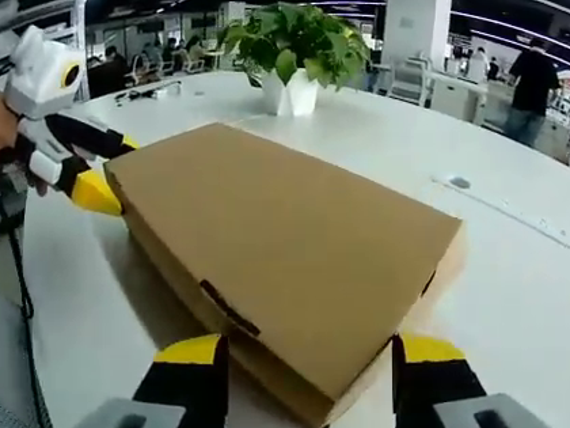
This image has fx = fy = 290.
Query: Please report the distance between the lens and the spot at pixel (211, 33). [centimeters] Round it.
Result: Close to 580cm.
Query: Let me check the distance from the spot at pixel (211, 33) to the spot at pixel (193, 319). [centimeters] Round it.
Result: About 736cm.
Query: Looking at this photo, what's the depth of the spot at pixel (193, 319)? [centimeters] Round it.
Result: The spot at pixel (193, 319) sits about 21cm away.
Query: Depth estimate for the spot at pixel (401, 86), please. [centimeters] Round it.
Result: 286cm from the camera.
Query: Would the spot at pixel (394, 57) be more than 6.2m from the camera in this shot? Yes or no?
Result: no
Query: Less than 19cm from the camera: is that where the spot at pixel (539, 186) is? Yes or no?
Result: no
